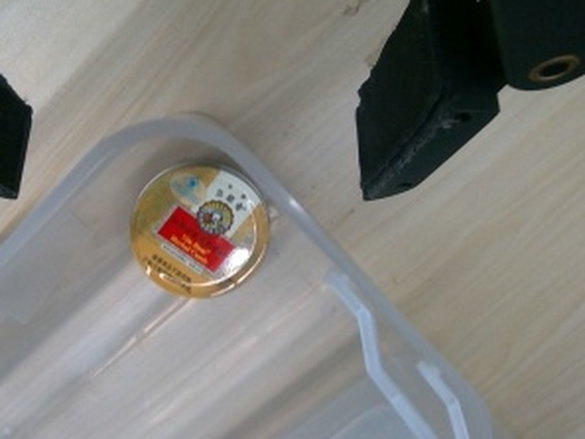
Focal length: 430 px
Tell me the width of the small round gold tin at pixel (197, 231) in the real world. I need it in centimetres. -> My estimate is 6.7 centimeters.
